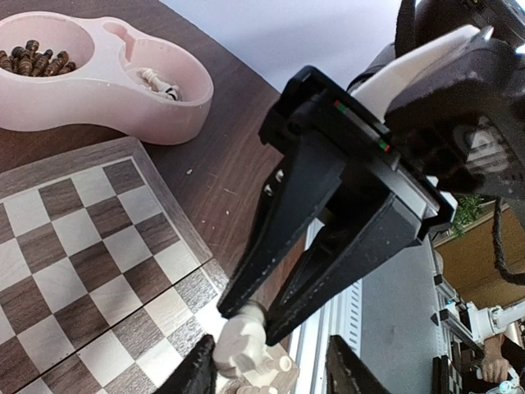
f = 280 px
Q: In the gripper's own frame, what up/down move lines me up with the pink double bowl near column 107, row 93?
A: 94 millimeters up
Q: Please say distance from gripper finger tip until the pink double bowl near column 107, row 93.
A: 266 millimeters
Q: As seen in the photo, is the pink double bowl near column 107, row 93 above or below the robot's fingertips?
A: above
